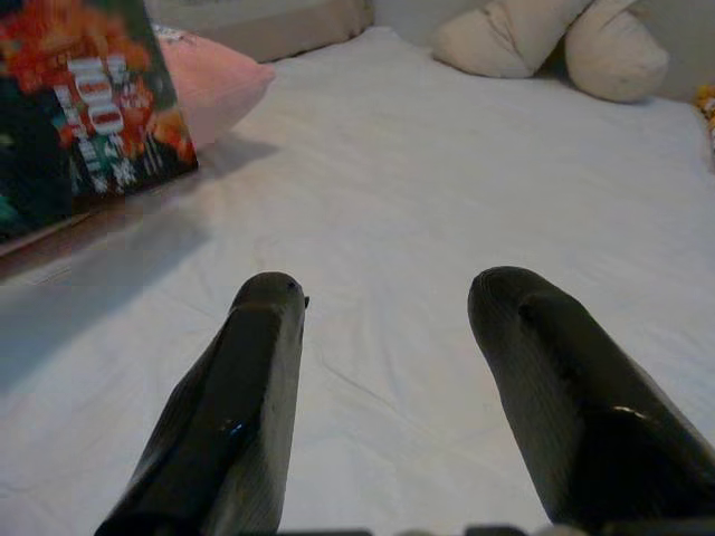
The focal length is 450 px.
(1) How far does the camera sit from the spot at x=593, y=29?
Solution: 0.855 m
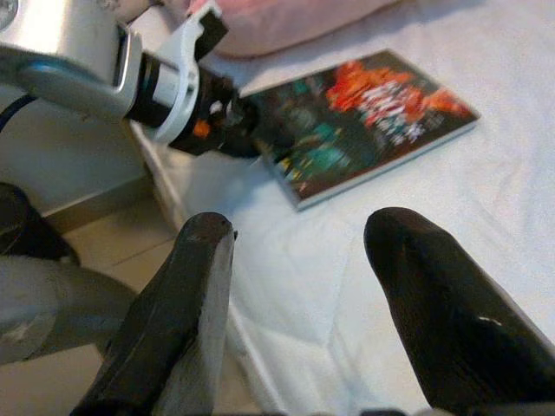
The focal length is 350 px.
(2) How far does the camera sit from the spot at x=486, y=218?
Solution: 0.257 m
